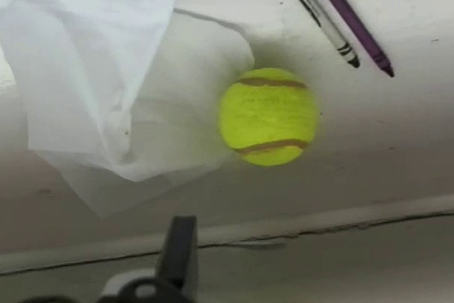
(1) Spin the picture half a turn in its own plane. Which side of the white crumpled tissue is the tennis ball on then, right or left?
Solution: Left
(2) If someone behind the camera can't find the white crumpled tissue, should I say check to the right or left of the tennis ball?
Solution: Left
